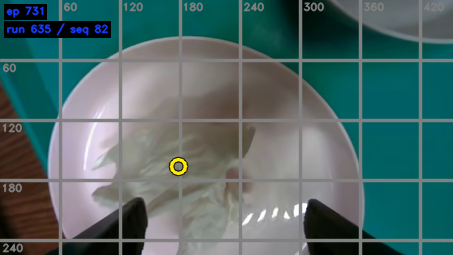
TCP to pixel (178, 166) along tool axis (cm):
5
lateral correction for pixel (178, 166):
left
